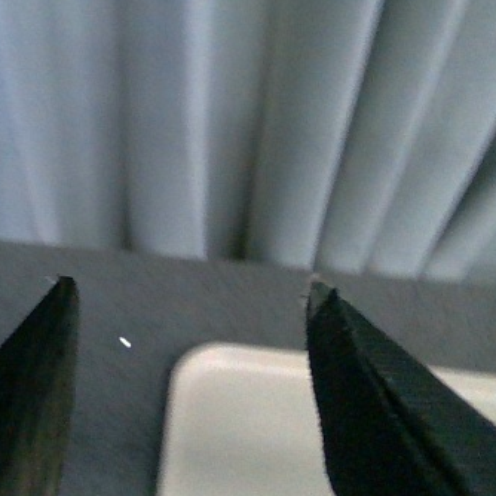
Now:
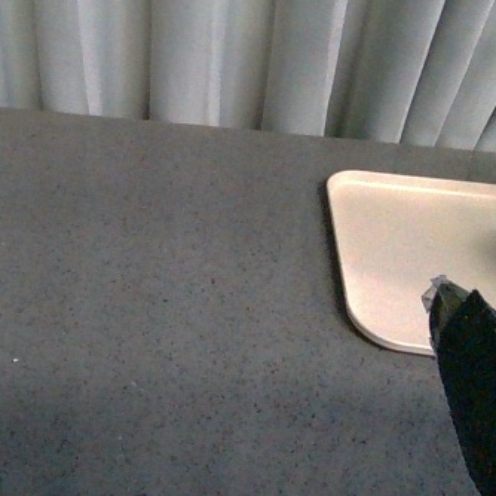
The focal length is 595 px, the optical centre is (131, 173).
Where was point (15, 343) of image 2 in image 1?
out of view
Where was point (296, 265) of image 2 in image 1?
out of view
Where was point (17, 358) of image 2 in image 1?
out of view
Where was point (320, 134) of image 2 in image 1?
[202, 247]
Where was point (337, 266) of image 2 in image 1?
out of view
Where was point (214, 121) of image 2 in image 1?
[57, 227]
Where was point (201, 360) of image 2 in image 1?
out of view
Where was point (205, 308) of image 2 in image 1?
out of view
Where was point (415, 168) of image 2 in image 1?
hidden
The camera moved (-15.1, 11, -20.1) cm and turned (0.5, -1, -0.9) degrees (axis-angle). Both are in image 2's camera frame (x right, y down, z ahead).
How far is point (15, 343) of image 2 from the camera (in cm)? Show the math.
In image 1: out of view, so can't triangulate
Depth by eye ≈ 39.8 cm
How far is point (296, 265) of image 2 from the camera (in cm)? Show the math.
In image 1: out of view, so can't triangulate
Depth by eye ≈ 47.5 cm
